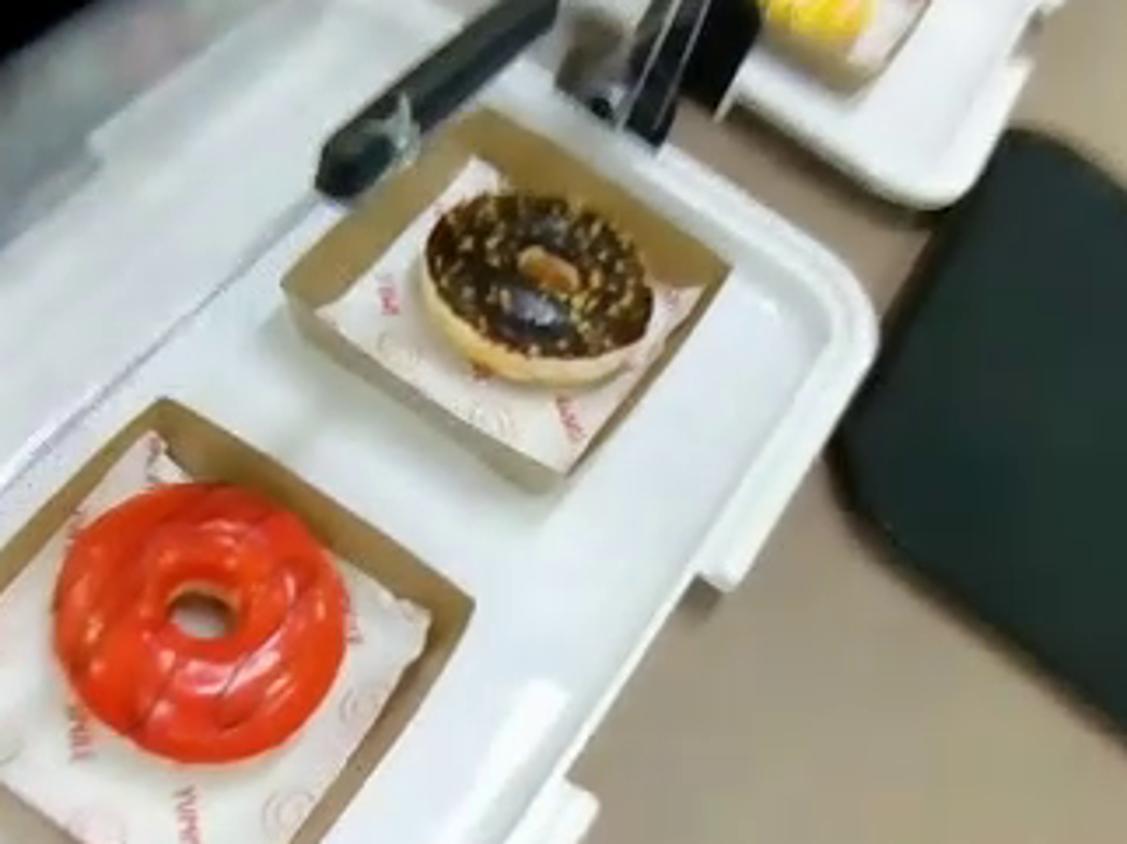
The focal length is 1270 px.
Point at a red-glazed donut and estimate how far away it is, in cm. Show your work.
Location: (183, 695)
Endpoints: (54, 623), (344, 623)
Size in pixels = 344 - 54 = 290 px
Physical size: about 9.1 cm
Depth = focal length * physical size / size in pixels = 1270 * 9.1 / 290 = 39.9 cm
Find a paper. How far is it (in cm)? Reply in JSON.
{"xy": [197, 835], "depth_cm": 38.4}
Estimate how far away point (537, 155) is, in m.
0.530
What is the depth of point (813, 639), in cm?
47.6
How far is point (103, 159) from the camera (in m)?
0.489
